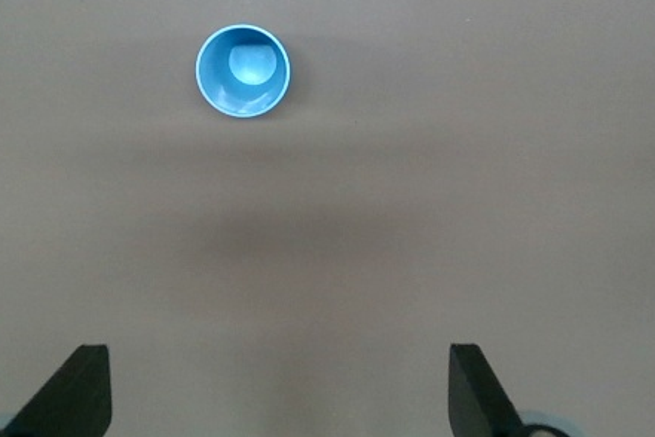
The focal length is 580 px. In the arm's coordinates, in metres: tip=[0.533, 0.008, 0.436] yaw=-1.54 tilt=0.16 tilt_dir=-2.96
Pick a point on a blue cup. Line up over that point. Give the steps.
Blue cup: at (242, 66)
Spot straight below the gripper: (297, 95)
Gap right in the picture ~ -0.054 m
Gap up in the picture ~ 0.033 m
Picture right, in the arm's axes = (cos(yaw), sin(yaw)) = (cos(-1.54), sin(-1.54)) = (0.031, -1.000)
Picture up, in the arm's axes = (-sin(yaw), cos(yaw)) = (1.000, 0.031)
Move = gap right * picture right + gap up * picture up = -0.054 * (0.031, -1.000) + 0.033 * (1.000, 0.031) = (0.031, 0.055) m
Goal = tip + move = (0.533, 0.008) + (0.031, 0.055) = (0.564, 0.063) m
Length of the move = sqrt(0.031**2 + 0.055**2) = 0.063 m
Already lined up (within 0.02 m)? 0.063 >= 0.02, so no
